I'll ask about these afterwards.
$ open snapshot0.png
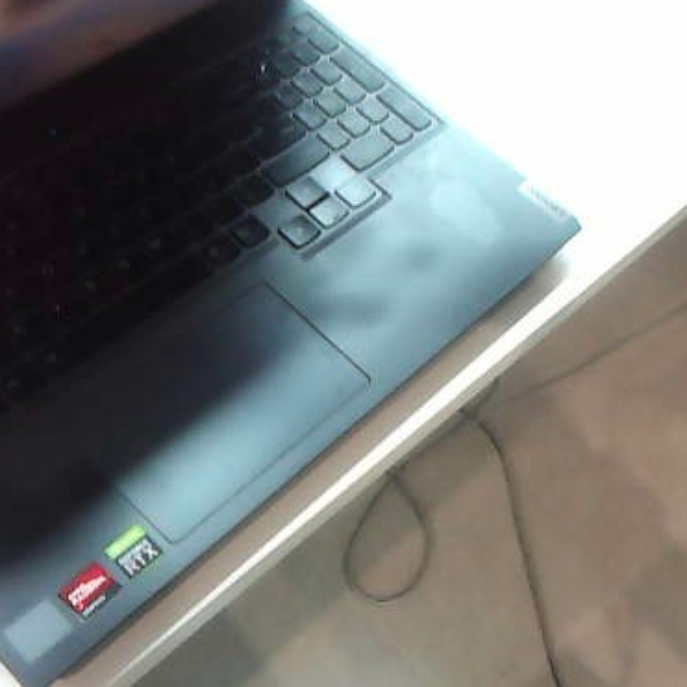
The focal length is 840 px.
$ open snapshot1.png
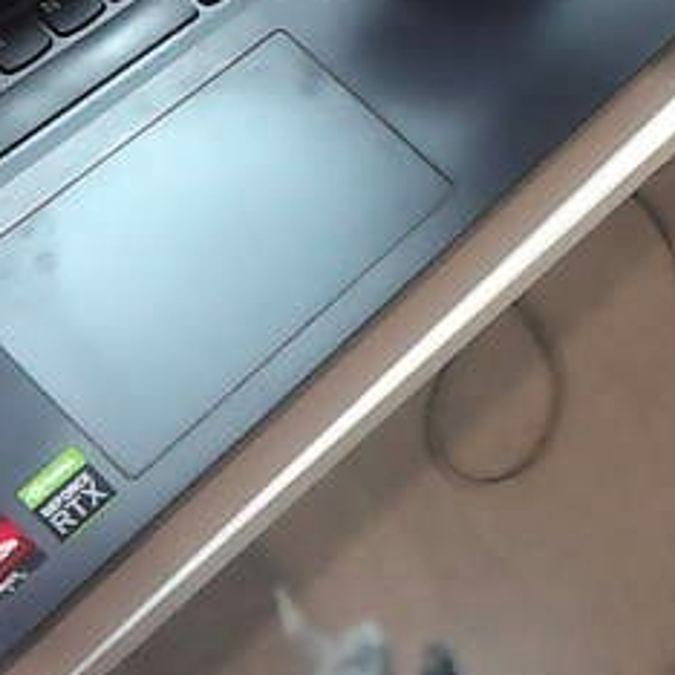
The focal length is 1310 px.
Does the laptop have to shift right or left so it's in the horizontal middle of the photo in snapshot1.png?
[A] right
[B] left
A

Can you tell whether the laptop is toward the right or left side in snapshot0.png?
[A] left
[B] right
A

